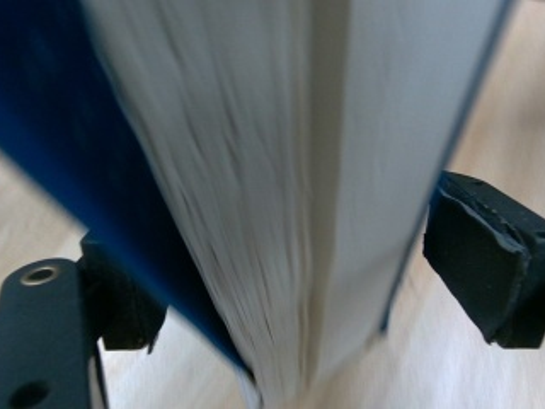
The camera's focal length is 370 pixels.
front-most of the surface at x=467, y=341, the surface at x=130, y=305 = The surface at x=130, y=305
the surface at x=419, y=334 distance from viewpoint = 15.1 centimeters
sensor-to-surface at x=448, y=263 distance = 9.0 centimeters
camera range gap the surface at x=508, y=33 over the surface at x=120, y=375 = 15.7 centimeters
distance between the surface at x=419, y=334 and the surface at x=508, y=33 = 28.6 centimeters
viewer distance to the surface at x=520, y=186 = 19.8 centimeters
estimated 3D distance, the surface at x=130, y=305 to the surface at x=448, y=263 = 7.5 centimeters
